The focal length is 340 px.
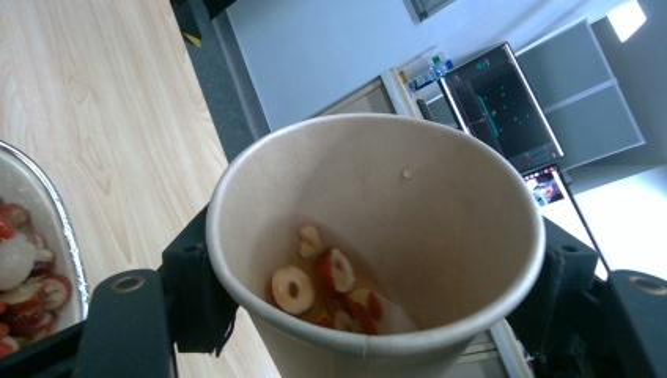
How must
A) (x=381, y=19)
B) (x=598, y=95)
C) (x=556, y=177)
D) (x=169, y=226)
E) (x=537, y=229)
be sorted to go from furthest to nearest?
(x=598, y=95) → (x=556, y=177) → (x=381, y=19) → (x=169, y=226) → (x=537, y=229)

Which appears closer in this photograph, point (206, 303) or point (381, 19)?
point (206, 303)

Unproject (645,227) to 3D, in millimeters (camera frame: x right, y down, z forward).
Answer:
(2573, 318, 2785)

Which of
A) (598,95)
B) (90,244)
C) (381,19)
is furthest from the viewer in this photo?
(598,95)

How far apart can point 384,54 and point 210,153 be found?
1118mm

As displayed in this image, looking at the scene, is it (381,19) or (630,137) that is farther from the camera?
(630,137)

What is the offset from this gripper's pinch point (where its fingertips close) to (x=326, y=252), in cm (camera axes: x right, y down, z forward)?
(-1.1, 1.9, 2.2)

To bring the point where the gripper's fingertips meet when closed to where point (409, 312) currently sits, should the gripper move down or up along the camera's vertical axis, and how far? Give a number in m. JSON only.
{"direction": "down", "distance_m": 0.043}

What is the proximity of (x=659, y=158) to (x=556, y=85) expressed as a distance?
170.5 centimetres

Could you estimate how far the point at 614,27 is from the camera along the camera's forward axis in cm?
251.5

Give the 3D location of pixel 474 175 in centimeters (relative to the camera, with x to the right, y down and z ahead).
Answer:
(3.8, -0.4, 9.2)

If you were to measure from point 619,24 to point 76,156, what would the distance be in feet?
11.205

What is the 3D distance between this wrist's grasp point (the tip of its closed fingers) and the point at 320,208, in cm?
1.9

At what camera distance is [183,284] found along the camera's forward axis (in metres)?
0.071

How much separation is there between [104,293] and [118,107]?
39.8 cm

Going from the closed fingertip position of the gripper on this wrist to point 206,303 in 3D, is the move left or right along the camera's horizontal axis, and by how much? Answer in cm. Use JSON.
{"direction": "left", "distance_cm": 3.5}

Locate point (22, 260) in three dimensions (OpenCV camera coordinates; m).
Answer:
(-0.133, 0.031, 0.145)

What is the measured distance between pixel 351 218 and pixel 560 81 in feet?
6.565

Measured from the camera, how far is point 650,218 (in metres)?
2.771

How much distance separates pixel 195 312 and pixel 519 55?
2085 mm

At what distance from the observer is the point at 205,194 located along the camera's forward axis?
0.446m

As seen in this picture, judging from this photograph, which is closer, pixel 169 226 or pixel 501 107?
pixel 169 226

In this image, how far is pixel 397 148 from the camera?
110 mm

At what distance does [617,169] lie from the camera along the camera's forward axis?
2762 millimetres

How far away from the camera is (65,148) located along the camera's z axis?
319 mm

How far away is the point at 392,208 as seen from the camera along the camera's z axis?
125mm

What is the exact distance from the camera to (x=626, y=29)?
8.157 ft
